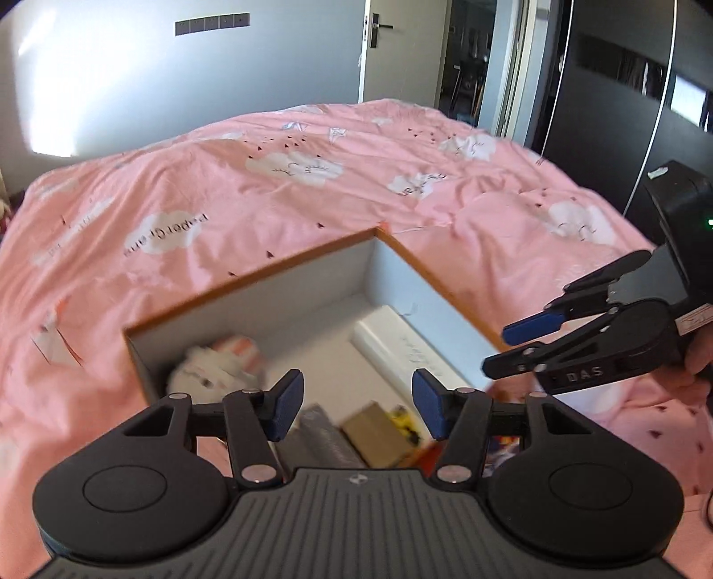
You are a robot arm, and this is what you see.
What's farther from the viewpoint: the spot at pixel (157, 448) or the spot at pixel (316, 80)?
The spot at pixel (316, 80).

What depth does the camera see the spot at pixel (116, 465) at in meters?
0.051 metres.

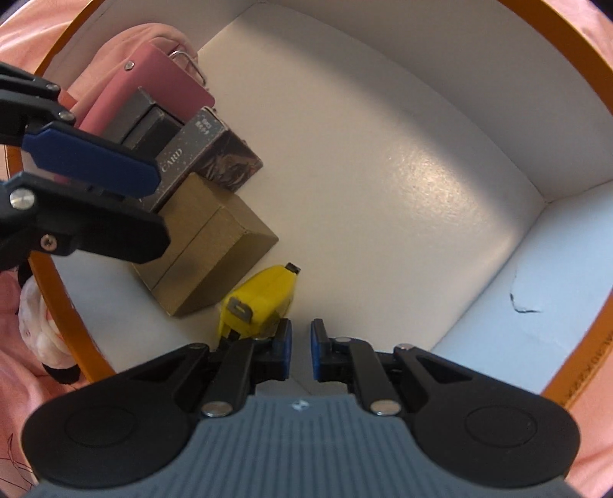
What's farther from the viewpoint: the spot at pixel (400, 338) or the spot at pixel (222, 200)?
The spot at pixel (400, 338).

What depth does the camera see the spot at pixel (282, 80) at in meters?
0.170 metres.

